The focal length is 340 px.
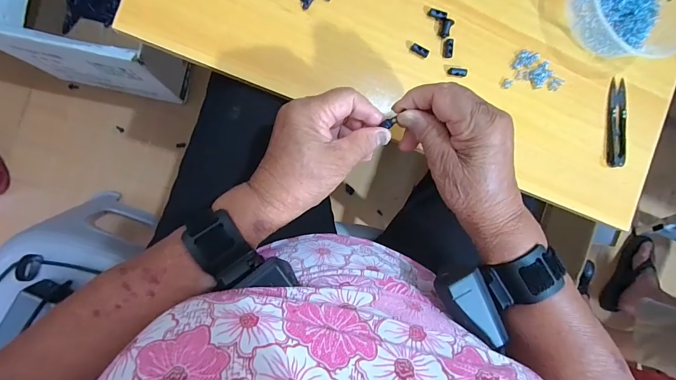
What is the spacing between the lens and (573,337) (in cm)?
25.3

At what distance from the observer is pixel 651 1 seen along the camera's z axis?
15.04 inches

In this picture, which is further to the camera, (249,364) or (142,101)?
(142,101)

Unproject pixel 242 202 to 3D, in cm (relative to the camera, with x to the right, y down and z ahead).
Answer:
(-7.2, 0.9, 25.9)

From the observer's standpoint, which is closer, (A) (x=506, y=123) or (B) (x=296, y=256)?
(A) (x=506, y=123)

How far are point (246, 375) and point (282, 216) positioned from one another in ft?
0.389

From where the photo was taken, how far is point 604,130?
398 millimetres

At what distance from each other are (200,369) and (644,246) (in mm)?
1252

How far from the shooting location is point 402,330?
0.737 feet

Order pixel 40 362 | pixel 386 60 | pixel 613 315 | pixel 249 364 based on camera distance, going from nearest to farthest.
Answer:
pixel 249 364 → pixel 40 362 → pixel 386 60 → pixel 613 315

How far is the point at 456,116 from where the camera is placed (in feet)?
0.812

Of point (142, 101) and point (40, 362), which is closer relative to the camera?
point (40, 362)

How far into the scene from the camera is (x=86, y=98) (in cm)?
76.5

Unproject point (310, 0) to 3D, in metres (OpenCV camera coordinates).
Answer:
(-0.027, -0.186, 0.337)

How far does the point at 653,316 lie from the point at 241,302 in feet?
2.731

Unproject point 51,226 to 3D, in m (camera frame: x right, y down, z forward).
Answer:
(-0.433, 0.056, 0.521)

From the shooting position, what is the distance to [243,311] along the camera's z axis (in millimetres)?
203

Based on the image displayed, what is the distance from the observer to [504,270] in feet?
0.878

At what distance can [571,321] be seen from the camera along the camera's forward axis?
25.9 cm

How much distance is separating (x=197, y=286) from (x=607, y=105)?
0.473 metres

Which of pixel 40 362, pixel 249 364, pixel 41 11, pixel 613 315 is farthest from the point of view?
pixel 613 315

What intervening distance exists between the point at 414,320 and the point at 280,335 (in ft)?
0.344

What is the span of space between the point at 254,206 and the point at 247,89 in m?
0.143
